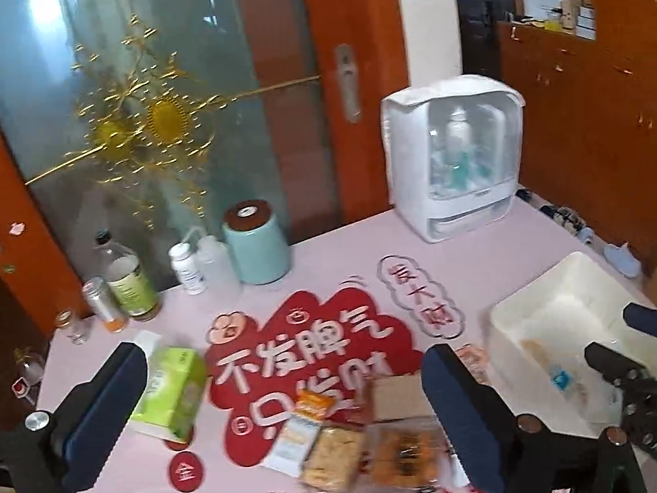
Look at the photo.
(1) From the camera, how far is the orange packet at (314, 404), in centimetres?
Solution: 45 centimetres
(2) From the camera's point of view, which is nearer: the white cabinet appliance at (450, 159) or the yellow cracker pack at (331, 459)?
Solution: the yellow cracker pack
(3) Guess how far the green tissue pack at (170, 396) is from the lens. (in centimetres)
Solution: 44 centimetres
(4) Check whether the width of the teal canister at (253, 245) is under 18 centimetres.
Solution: yes
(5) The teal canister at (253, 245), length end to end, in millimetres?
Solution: 162 millimetres
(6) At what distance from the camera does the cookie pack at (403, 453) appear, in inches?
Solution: 14 inches
